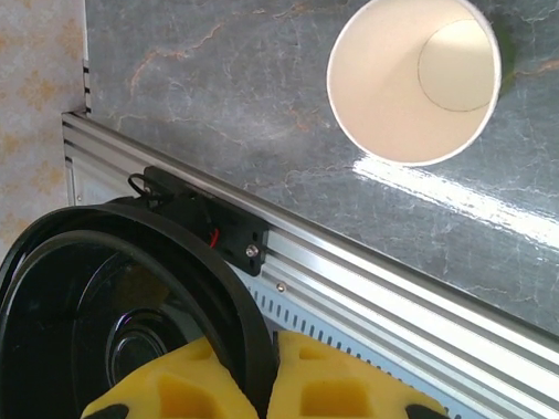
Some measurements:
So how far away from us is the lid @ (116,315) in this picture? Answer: ~13.3 centimeters
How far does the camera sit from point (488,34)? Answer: ~18.8 centimeters
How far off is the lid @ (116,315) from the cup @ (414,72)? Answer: ~26.4 centimeters
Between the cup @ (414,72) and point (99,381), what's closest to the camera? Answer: point (99,381)
